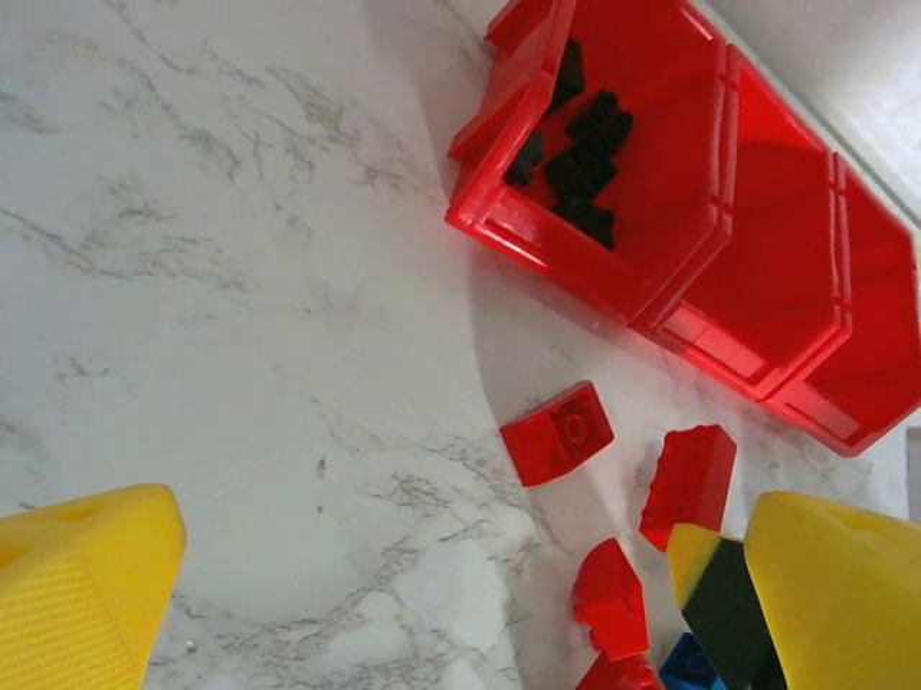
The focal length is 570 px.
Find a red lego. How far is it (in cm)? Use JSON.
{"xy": [567, 430], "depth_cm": 27.4}
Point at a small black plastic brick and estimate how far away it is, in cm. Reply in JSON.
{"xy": [570, 79], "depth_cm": 31.5}
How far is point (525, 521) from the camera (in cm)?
27.6
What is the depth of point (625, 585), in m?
0.272
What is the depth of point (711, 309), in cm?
39.5
